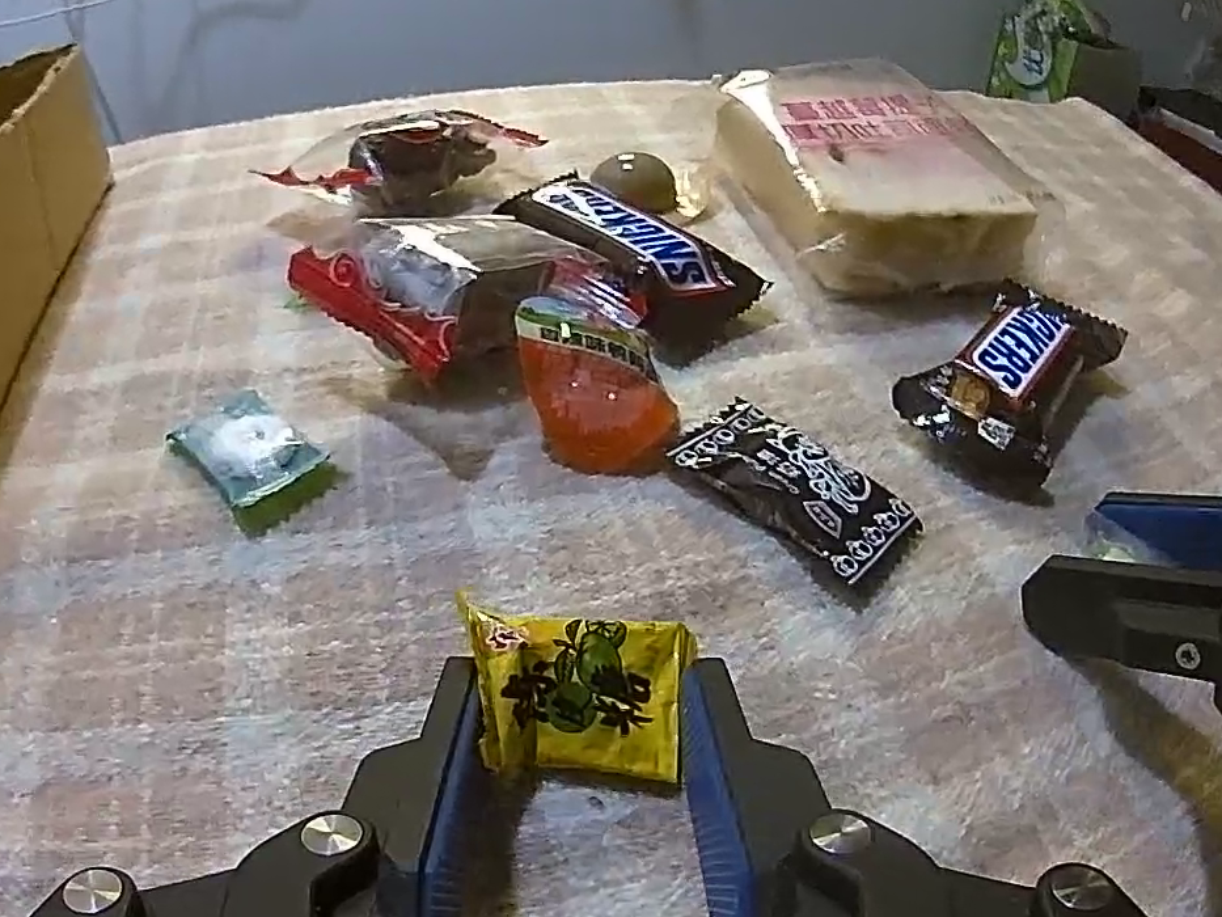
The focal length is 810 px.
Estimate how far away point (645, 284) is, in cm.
20.3
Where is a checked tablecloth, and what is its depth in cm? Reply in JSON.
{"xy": [76, 719], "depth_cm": 11.7}
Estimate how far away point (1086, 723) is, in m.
0.125
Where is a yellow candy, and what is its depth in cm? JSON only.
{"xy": [583, 692], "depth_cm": 11.9}
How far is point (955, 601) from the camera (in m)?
0.146
